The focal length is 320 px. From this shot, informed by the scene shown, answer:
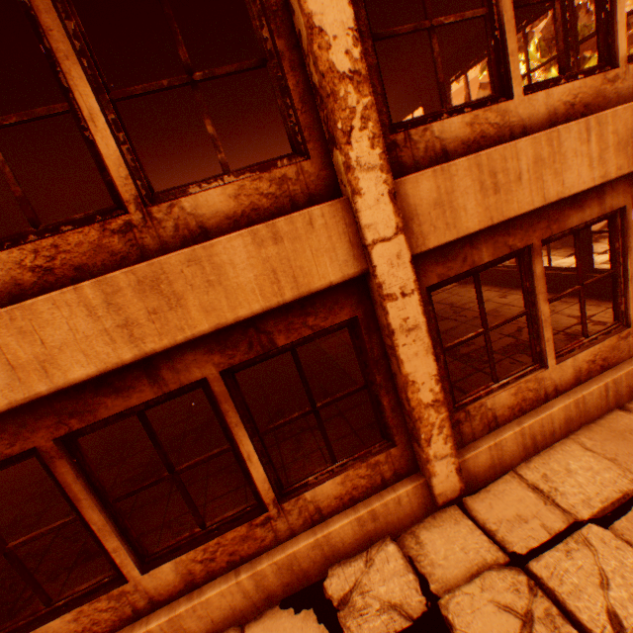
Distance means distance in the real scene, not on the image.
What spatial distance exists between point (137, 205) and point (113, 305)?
0.77m

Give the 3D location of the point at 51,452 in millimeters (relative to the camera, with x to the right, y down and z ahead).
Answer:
(-2139, 1099, 2559)

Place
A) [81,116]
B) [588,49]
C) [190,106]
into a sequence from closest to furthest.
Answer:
[81,116] → [190,106] → [588,49]

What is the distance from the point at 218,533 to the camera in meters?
3.12

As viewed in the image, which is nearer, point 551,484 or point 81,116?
point 81,116

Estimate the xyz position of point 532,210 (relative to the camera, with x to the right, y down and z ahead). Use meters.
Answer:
(2.20, -1.08, 3.22)

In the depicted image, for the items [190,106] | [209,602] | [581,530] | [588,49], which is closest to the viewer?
[581,530]

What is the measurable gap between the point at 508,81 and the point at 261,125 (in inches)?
261

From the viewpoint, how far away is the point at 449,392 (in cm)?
361

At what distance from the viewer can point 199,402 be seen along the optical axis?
23.9ft

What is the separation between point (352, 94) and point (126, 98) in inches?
66.3

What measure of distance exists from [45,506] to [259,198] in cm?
640

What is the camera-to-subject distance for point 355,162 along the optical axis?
2.57 m

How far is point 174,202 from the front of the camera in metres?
2.45

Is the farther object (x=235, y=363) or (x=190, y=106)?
(x=190, y=106)

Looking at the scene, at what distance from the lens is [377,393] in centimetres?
335

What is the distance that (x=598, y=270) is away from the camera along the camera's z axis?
588cm

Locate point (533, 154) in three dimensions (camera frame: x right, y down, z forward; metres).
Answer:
(2.12, -1.58, 3.08)

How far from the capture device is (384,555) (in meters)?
3.19

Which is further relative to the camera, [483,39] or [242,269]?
[483,39]

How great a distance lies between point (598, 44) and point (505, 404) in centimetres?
400

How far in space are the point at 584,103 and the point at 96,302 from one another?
16.3 ft

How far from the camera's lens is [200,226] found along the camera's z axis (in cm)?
254
